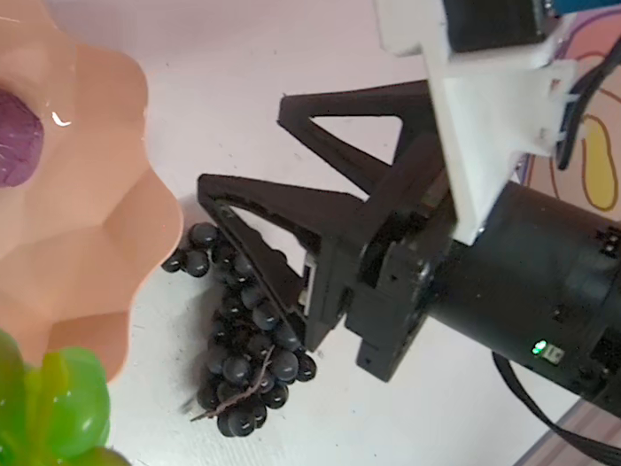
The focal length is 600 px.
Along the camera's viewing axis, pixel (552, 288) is 23 cm out.
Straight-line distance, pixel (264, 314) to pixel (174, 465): 12 cm.
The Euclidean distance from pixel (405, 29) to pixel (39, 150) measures 23 cm.
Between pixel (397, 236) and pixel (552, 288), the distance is 5 cm.
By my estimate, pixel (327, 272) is 22 cm from the camera.
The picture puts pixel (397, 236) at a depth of 22 cm.
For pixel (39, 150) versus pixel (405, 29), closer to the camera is pixel (405, 29).
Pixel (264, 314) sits 41 cm from the camera.
